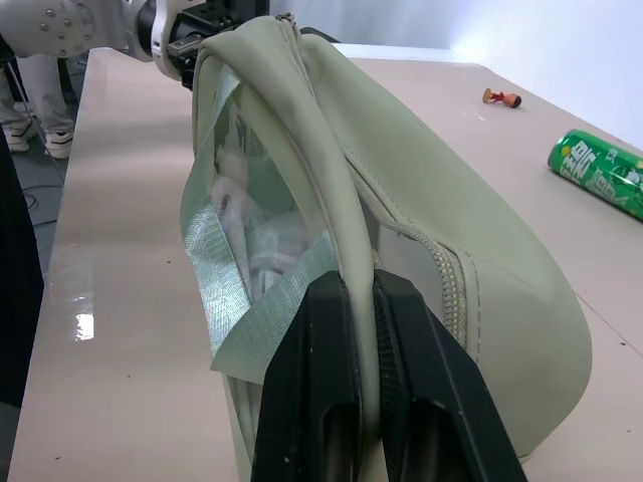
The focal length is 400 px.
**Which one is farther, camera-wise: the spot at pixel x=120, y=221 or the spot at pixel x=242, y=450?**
spot at pixel x=120, y=221

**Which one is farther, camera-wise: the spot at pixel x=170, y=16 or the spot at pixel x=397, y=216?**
spot at pixel x=170, y=16

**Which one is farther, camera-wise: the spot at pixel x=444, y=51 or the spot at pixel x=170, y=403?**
spot at pixel x=444, y=51

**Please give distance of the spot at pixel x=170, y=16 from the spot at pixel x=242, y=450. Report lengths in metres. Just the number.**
0.313

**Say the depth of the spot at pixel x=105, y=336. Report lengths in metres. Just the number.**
0.237

